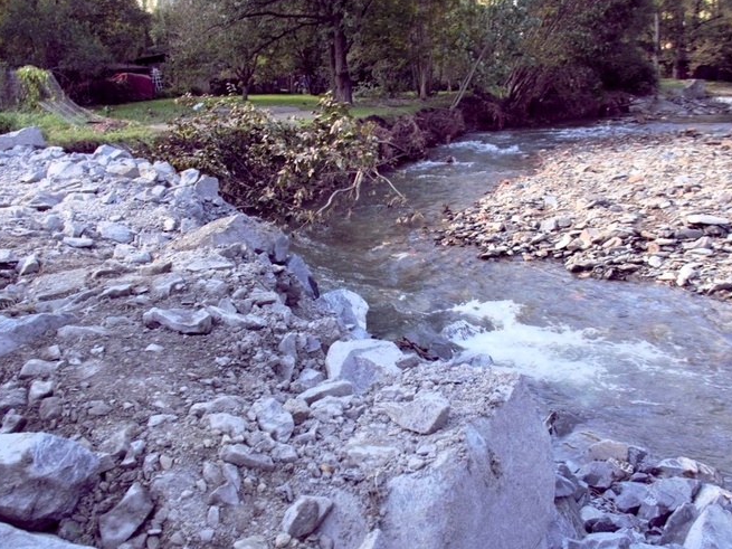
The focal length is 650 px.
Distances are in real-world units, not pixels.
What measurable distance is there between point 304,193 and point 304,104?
1161cm

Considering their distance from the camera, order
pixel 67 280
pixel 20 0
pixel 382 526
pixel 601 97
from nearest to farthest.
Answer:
1. pixel 382 526
2. pixel 67 280
3. pixel 20 0
4. pixel 601 97

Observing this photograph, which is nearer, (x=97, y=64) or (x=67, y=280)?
(x=67, y=280)

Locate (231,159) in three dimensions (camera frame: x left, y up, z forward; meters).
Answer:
(2.27, 1.96, 11.07)

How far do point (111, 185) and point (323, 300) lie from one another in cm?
340

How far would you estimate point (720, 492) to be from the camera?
404 centimetres

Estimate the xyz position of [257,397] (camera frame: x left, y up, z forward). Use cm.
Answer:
(59, -67, 355)

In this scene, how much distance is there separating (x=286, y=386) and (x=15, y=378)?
1.41 metres

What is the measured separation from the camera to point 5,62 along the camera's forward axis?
62.0 feet

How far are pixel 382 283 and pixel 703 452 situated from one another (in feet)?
16.0

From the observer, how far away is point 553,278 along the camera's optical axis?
8.94 m

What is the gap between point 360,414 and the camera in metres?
3.29

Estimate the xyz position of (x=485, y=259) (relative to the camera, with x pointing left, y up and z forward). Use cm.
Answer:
(-183, 22, 986)

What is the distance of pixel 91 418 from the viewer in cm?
314

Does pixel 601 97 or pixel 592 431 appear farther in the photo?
pixel 601 97

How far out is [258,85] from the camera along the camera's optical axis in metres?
27.5

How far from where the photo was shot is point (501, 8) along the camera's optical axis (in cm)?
2026

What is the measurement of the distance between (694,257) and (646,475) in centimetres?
548

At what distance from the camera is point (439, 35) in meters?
21.6

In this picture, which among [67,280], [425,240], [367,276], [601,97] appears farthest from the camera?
[601,97]

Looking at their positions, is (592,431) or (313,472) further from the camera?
(592,431)

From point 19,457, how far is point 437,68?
23137 millimetres

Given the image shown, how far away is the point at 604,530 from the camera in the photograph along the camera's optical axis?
11.5ft
